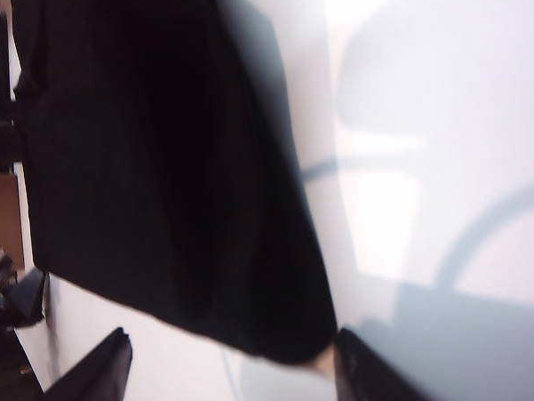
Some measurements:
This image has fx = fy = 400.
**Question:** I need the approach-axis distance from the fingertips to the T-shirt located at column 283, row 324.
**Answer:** 2 cm.

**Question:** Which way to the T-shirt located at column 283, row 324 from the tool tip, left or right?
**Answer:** Right.

